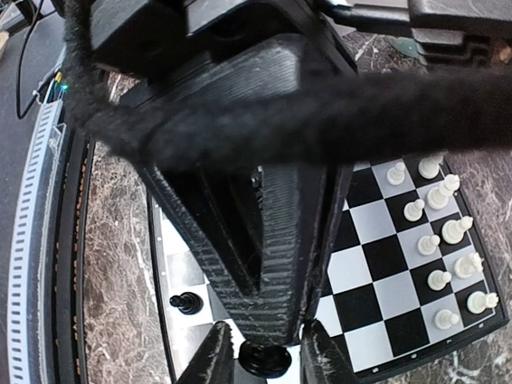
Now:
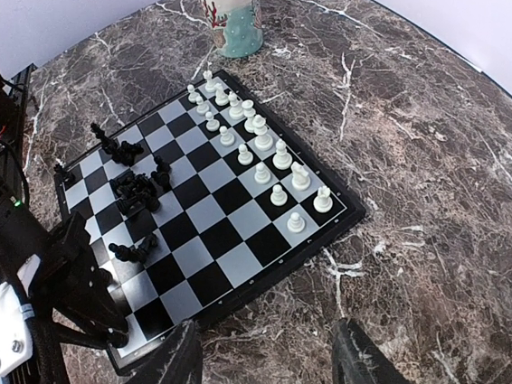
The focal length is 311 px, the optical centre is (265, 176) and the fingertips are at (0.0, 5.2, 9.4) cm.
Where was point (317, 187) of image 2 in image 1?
[478, 281]
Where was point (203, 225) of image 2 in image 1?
[340, 284]
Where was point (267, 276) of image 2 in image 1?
[393, 369]
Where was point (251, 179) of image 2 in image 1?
[413, 243]
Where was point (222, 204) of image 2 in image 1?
[370, 265]
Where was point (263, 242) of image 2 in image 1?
[403, 329]
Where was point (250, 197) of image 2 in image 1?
[405, 267]
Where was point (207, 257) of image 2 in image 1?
[338, 326]
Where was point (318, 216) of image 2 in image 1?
[467, 316]
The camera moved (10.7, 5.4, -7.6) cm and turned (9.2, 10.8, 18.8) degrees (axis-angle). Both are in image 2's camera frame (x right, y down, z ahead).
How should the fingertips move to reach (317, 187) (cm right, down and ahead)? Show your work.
In image 1: (478, 281)
Lens distortion: too large to triangulate
Depth by eye ≈ 30.0 cm
Right of the camera = (x − centre x) × depth / focal length = (317 − 265) × 30.0 / 311 = 5.0 cm
Down from the camera = (y − centre y) × depth / focal length = (187 − 176) × 30.0 / 311 = 1.1 cm
Offset = (right, down, depth) − fingertips = (5.0, 1.1, 30.0) − (0.0, 5.2, 9.4) = (5.0, -4.1, 20.6) cm
Between the fingers? no
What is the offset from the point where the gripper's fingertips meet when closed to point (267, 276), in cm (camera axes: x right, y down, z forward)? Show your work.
In image 1: (393, 369)
Lens distortion: too large to triangulate
Depth by eye ≈ 26.1 cm
Right of the camera ≈ 0.1 cm
Down from the camera ≈ 8.7 cm
Offset = (right, down, depth) − fingertips = (0.1, 8.7, 26.1) − (0.0, 5.2, 9.4) = (0.1, 3.5, 16.7) cm
Between the fingers? no
